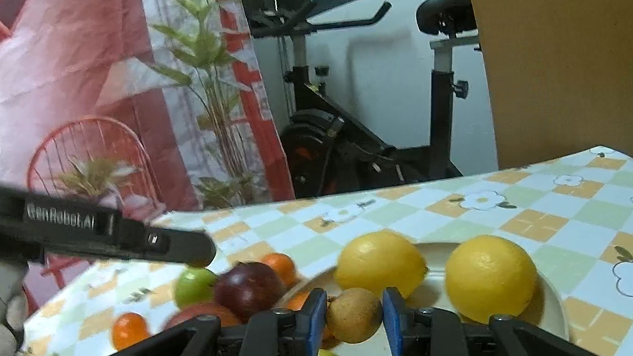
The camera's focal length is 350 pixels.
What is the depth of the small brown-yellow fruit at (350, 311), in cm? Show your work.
Physical size ≈ 1.9 cm
Edges: (337, 298), (373, 334)
Size in pixels = √((373 - 337)² + (334 - 298)²) = 51 px
Distance from the camera = focal length · physical size / size in pixels = 350 · 1.9 / 51 = 13.0 cm
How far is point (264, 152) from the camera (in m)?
1.234
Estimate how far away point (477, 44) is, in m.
0.819
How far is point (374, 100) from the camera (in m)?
1.413
